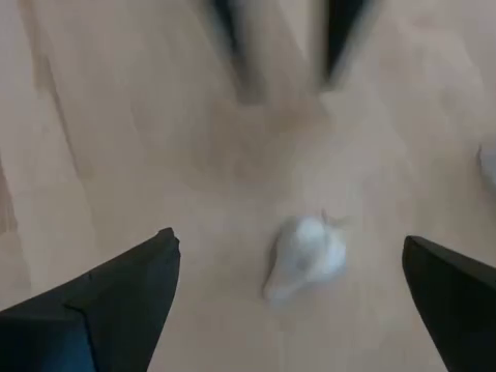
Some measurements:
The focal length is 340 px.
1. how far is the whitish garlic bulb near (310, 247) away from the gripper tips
0.096 meters
